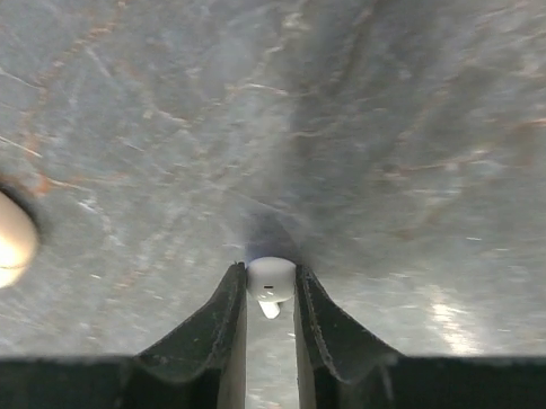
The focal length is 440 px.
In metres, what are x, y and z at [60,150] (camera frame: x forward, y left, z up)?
(0.155, 0.074, 0.019)

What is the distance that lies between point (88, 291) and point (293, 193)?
114 mm

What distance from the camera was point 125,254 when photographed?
0.174 m

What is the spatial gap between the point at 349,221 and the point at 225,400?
0.271ft

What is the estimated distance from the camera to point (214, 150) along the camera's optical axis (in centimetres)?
13.6

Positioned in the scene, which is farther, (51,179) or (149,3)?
(51,179)

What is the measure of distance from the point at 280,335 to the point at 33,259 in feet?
0.375

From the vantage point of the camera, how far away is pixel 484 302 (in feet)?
0.452

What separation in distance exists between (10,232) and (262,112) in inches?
4.28

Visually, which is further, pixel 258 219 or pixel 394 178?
pixel 258 219

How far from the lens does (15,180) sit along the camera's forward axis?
17.0 centimetres

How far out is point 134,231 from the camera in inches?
6.54

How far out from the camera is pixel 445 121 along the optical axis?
0.111m

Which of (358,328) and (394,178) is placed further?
(394,178)

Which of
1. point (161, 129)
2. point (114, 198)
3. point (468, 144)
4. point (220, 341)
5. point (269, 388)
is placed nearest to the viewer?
point (220, 341)

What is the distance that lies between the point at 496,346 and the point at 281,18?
125mm

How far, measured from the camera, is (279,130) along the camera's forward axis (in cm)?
12.6

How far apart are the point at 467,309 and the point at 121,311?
14.3cm

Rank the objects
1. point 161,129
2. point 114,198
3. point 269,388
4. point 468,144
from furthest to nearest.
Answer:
1. point 269,388
2. point 114,198
3. point 161,129
4. point 468,144

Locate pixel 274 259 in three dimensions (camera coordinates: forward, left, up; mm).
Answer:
(149, -1, -19)

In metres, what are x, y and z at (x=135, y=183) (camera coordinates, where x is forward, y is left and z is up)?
(0.153, 0.047, 0.007)

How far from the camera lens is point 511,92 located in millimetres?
103

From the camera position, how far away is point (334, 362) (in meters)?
0.072
